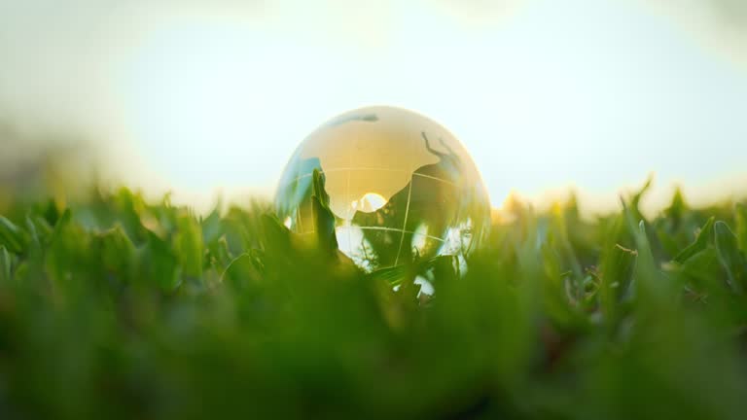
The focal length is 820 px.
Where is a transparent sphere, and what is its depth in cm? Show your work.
Pixel: (388, 189)
Endpoints: (287, 165), (489, 212)
Span in pixels = sqrt((489 - 287)^2 + (212 - 165)^2) = 207 px
Real span: about 5.8 cm
Distance = focal length * real span / span in pixels = 820 * 5.8 / 207 = 23.0 cm
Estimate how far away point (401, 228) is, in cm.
21.4
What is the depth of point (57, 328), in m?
0.12
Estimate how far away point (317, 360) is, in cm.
11.5
